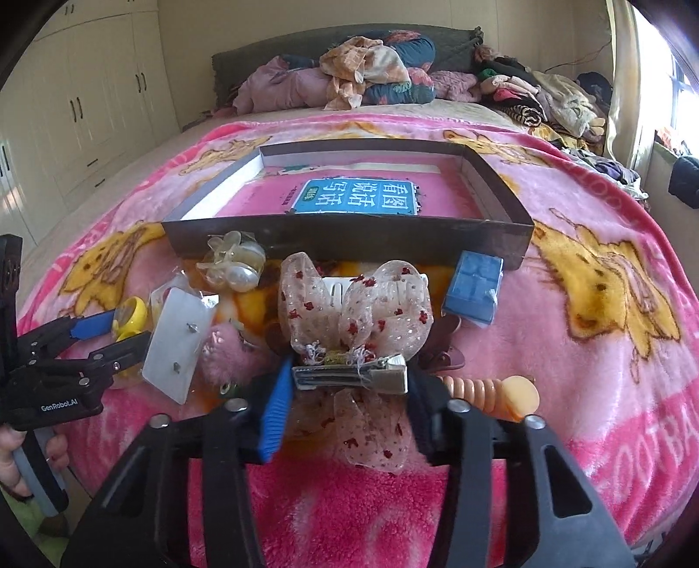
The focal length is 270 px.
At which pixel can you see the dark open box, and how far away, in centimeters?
[497, 178], 21.7 centimeters

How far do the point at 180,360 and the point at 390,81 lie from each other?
4.113ft

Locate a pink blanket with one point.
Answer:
(568, 437)

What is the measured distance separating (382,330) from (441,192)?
22.0 centimetres

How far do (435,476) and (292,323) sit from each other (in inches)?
3.88

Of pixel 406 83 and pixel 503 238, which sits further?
pixel 406 83

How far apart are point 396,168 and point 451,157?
0.269 feet

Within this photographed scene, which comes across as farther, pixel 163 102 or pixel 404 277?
pixel 163 102

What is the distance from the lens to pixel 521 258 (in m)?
0.17

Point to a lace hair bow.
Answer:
[349,323]

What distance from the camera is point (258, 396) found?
0.08 m

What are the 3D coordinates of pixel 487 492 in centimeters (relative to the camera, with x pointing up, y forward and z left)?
(-4.6, 4.1, -3.2)

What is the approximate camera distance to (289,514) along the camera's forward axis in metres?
0.09

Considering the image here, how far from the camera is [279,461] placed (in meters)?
0.11

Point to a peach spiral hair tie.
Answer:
[481,388]

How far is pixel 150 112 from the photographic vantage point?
65.82 inches

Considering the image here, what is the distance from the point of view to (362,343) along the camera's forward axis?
0.11 meters

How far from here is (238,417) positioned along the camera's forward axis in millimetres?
70

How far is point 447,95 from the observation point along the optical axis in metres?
1.19

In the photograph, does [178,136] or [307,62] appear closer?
[178,136]

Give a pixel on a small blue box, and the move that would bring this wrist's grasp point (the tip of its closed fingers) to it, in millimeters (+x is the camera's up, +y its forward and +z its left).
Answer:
(474, 283), offset (39, 14, -72)

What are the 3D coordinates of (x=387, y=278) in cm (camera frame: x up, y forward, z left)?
(0.4, 12.2, -1.9)

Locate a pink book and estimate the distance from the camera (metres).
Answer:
(349,196), 0.263 metres
